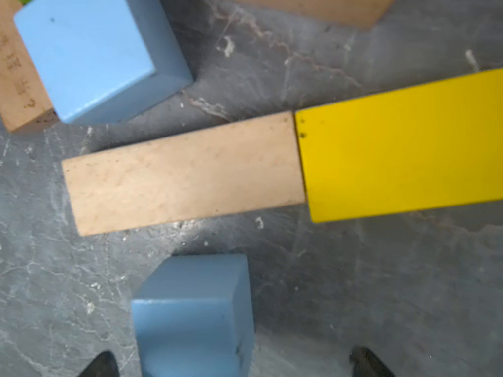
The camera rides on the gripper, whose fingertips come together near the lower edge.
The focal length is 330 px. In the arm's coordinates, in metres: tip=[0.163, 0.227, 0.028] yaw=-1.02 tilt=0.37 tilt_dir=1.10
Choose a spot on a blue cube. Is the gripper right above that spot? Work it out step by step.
Blue cube: pixel (193, 328)
Where the gripper would land: (236, 366)
Offset right in the image: about -0.011 m
Offset up in the image: about 0.013 m
Image right, in the arm's axes = (cos(yaw), sin(yaw)) = (cos(-1.02), sin(-1.02)) = (0.523, -0.852)
Image up, in the arm's axes = (-sin(yaw), cos(yaw)) = (0.852, 0.523)
Move = offset right * image right + offset up * image up = -0.011 * (0.523, -0.852) + 0.013 * (0.852, 0.523) = (0.005, 0.016) m
New position = tip + move = (0.163, 0.227) + (0.005, 0.016) = (0.168, 0.243) m
Distance to move = sqrt(0.005^2 + 0.016^2) = 0.017 m
Lined up (within 0.02 m)? 0.017 < 0.02, so yes
